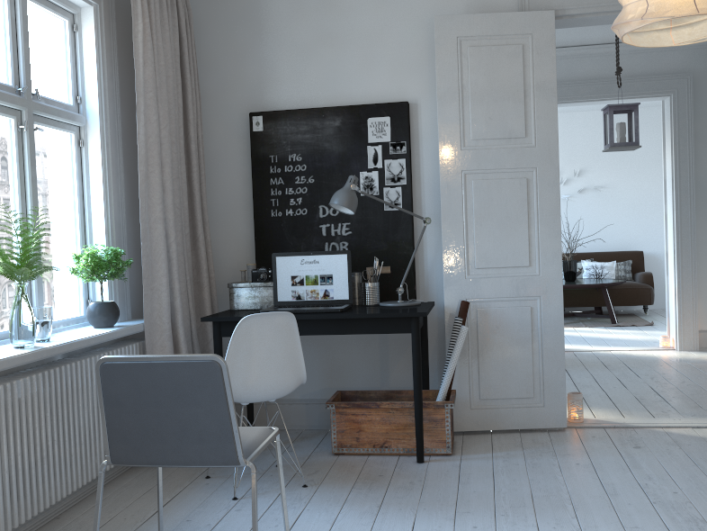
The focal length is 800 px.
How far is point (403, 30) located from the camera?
464cm

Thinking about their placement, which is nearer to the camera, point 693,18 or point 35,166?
point 693,18

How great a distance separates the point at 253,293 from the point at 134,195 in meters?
0.85

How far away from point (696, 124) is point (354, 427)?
16.0ft

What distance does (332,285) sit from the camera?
4.37 meters

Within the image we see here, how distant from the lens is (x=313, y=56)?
473 centimetres

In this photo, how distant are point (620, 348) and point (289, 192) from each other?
13.7ft

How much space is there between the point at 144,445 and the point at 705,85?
6479mm

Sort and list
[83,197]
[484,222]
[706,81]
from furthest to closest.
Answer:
[706,81] > [484,222] > [83,197]

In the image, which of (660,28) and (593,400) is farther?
(593,400)

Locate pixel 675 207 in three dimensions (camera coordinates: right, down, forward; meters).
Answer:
(2.91, -0.53, 7.28)

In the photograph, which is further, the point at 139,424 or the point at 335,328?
the point at 335,328

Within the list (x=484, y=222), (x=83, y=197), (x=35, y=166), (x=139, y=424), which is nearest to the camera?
(x=139, y=424)

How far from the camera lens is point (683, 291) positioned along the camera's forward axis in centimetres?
728

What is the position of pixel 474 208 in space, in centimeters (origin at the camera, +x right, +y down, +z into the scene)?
(67, -32, 447)

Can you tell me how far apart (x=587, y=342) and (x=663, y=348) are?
0.87m

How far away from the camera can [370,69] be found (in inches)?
184

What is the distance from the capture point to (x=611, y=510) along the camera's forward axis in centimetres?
319

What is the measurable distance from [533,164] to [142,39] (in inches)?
86.0

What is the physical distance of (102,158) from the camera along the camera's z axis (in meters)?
4.02

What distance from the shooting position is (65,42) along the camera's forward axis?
3946 millimetres

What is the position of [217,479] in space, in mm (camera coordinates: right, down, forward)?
(-658, 1031, 3829)

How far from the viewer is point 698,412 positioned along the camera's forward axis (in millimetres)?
4840
